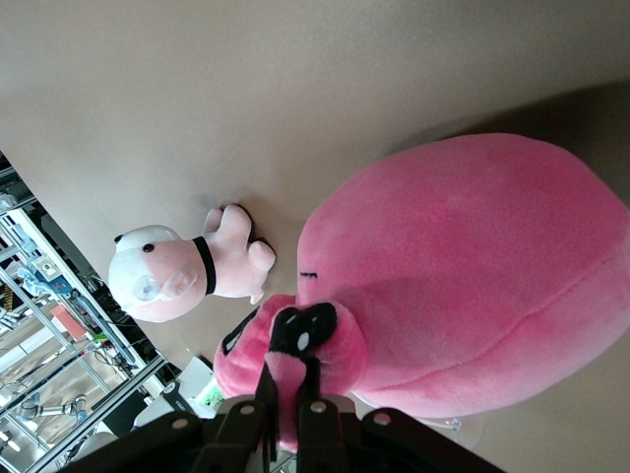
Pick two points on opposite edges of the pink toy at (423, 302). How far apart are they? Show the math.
Actual span ≈ 13.7 cm
Edge pixels: (394, 155), (446, 416)
Span in the image = √((446 − 394)² + (416 − 155)²) = 266 px
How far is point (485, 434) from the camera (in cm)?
42.8
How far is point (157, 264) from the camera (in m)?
0.41
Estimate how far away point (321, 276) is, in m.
0.19
